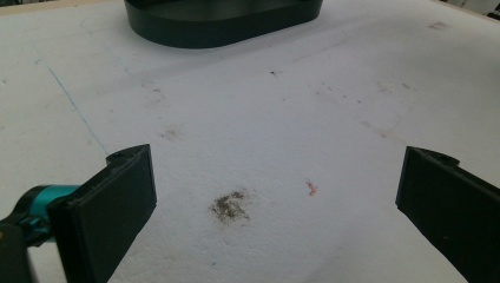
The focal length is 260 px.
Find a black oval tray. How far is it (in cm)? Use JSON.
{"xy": [184, 24], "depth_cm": 25.8}
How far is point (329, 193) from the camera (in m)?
0.171
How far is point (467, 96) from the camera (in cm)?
28.0
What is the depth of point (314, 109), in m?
0.233
